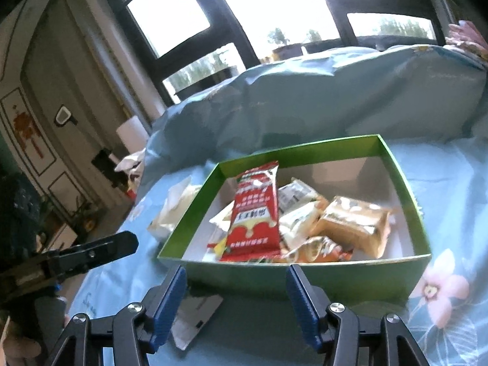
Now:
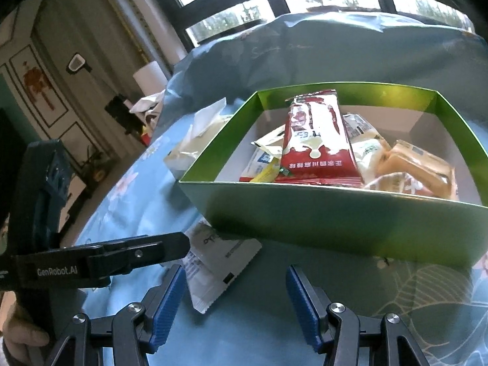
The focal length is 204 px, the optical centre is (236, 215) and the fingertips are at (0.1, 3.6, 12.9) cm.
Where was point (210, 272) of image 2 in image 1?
[185, 320]
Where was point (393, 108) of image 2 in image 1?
[339, 160]
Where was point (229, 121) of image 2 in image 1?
[196, 196]
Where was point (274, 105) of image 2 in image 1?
[234, 173]
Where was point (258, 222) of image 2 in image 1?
[217, 283]
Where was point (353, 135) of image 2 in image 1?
[289, 205]
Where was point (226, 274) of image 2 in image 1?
[197, 322]
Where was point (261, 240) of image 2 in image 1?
[222, 296]
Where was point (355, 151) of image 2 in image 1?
[284, 223]
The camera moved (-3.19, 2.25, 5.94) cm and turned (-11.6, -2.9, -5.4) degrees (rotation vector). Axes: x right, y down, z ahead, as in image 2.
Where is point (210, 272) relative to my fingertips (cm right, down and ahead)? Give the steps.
In image 1: (185, 320)
Lens distortion: too large to triangulate
Depth ≈ 15.6 cm
Right of the camera ≈ -2.1 cm
Down from the camera ≈ 4.5 cm
From the fingertips = (right, down, depth) - fingertips = (-2.1, 4.5, 15.6) - (0.1, 3.6, 12.9) = (-2.2, 0.9, 2.7) cm
Between the fingers? no
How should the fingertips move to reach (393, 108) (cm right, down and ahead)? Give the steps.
In image 1: (339, 160)
Lens distortion: too large to triangulate
Depth ≈ 17.4 cm
Right of the camera ≈ 20.1 cm
Down from the camera ≈ -13.8 cm
From the fingertips = (right, down, depth) - fingertips = (20.1, -13.8, 17.4) - (0.1, 3.6, 12.9) = (20.0, -17.4, 4.5) cm
Between the fingers? no
